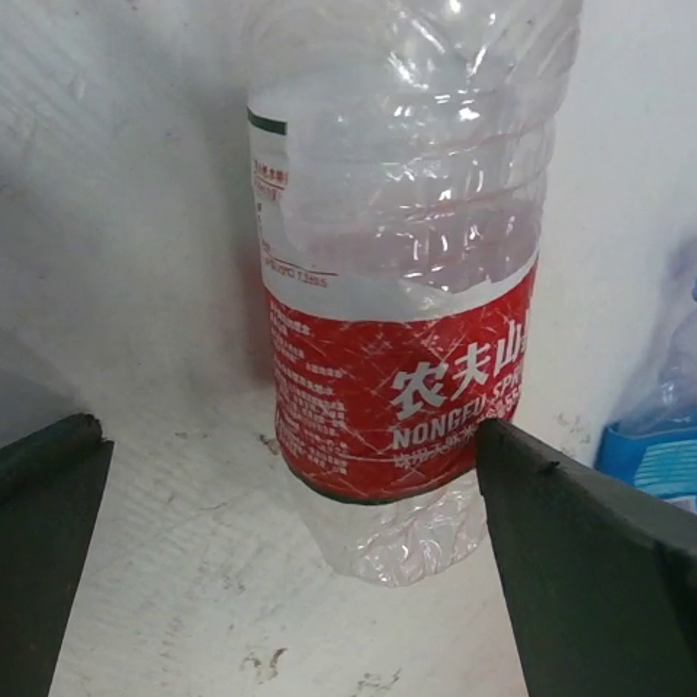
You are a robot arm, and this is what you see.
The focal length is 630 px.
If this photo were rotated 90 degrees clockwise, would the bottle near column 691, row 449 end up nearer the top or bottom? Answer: bottom
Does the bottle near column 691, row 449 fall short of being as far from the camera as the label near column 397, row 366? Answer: no
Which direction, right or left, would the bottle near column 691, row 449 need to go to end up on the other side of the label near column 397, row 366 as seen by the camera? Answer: left
